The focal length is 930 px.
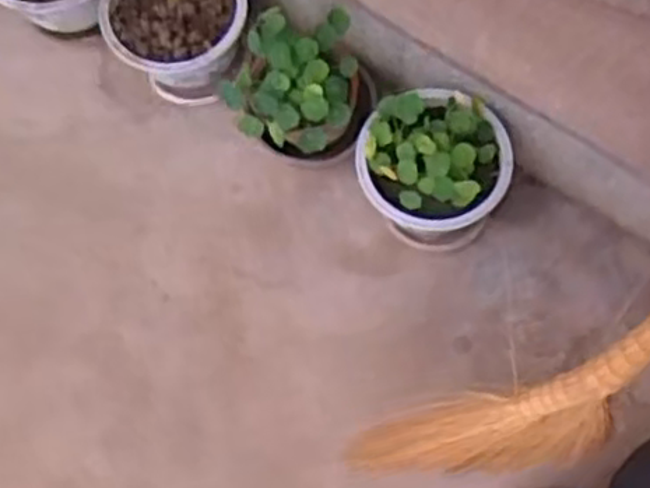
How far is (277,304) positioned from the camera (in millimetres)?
1422

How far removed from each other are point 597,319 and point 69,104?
36.10 inches

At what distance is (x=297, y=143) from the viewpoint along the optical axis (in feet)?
4.68

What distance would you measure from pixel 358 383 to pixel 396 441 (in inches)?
10.95

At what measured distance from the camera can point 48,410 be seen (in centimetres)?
138.8

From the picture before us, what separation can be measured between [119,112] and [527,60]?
0.68m

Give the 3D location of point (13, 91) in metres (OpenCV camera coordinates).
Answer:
(-0.498, -0.241, 1.587)

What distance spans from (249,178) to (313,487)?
501 mm

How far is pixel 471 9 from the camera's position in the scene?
50.58 inches

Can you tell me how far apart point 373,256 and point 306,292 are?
11.8 centimetres

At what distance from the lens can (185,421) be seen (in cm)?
133.9

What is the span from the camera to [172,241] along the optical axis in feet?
4.86

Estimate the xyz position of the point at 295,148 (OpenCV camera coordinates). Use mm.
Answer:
(-41, -141, 1437)

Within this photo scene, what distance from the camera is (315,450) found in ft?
4.39

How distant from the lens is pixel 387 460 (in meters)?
1.11

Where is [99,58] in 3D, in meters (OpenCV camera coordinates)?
(-0.367, -0.303, 1.616)

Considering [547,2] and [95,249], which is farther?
[95,249]

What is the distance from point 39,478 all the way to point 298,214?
0.54 meters

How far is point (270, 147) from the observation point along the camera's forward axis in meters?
1.44
